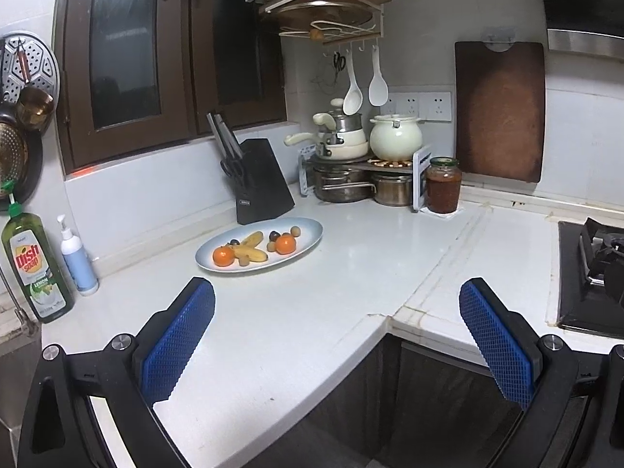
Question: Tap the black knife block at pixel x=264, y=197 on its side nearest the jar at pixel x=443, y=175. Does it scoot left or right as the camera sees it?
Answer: left

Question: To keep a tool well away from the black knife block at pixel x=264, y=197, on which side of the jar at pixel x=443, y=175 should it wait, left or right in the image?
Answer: right

